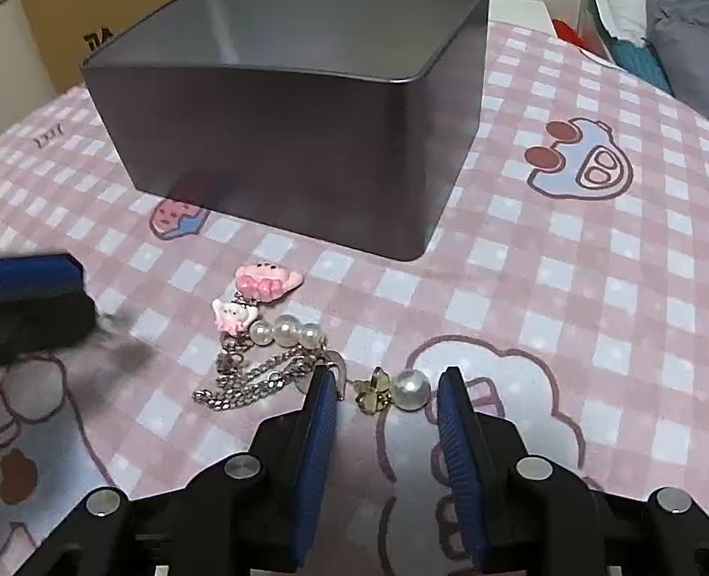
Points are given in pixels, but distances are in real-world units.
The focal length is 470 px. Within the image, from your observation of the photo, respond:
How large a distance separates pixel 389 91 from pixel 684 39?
3.140 feet

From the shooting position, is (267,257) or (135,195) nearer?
(267,257)

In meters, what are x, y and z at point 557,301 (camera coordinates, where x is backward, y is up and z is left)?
(-0.140, -0.005, -0.065)

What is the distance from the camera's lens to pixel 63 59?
30.06 inches

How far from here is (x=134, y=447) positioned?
4.89 inches

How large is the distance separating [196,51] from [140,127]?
7.3 centimetres

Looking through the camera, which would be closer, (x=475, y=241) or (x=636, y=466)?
(x=636, y=466)

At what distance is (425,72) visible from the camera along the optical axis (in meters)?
0.106

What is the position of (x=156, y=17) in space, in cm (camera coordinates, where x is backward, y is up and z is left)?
(-17.4, 12.1, 9.2)

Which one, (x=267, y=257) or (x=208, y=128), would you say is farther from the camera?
(x=267, y=257)

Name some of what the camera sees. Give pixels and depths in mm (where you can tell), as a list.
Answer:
- silver chain (250, 378)
- gold-and-pearl earring (395, 389): 128 mm
- dark open box (273, 136): 135 mm

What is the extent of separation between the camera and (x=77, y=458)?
0.402 feet

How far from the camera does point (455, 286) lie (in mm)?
148

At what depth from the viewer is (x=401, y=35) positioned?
0.181 m

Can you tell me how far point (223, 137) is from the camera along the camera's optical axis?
144mm

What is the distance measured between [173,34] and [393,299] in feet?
0.534

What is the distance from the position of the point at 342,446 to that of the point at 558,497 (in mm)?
65

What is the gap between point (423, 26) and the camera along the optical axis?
0.572ft
